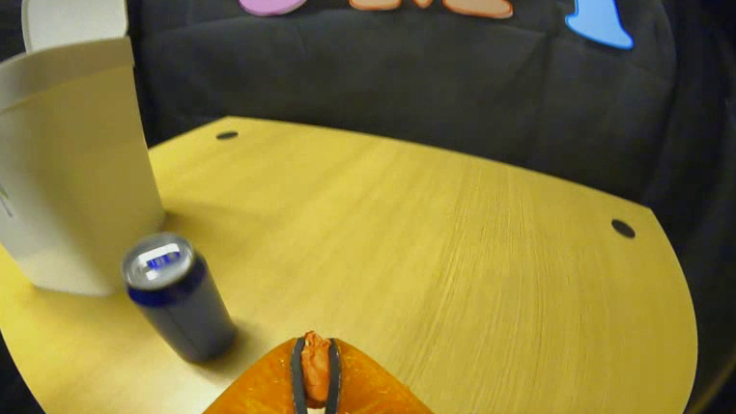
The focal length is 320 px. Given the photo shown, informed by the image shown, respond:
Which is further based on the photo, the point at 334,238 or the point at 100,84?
the point at 334,238

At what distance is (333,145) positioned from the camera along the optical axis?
2.080 ft

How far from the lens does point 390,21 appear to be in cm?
61.0

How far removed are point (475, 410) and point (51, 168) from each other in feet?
1.265

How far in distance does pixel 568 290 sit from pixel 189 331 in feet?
1.197

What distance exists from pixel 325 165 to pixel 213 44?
2.216 feet

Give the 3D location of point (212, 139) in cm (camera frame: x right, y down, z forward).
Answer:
(-35.8, -19.1, 67.3)

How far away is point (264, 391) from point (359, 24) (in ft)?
2.568

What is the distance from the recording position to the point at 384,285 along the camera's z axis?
291 mm

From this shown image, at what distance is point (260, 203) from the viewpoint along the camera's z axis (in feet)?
1.358

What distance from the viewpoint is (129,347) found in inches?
7.34

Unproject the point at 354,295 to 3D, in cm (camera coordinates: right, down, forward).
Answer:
(-1.0, 9.0, 27.6)

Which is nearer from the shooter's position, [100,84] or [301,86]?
[100,84]

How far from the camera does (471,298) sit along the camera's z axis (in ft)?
0.919

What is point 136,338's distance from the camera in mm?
197

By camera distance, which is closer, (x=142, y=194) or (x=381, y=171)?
(x=142, y=194)

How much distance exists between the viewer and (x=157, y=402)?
149 millimetres

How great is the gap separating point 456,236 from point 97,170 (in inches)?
15.47

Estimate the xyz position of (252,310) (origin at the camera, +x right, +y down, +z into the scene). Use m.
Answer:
(-0.098, 0.101, 0.249)

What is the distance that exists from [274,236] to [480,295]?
0.761ft

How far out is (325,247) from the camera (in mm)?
335

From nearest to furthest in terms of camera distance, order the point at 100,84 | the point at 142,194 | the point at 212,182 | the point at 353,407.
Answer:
the point at 353,407, the point at 100,84, the point at 142,194, the point at 212,182

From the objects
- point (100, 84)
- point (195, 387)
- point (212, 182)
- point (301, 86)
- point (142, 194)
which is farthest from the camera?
point (301, 86)
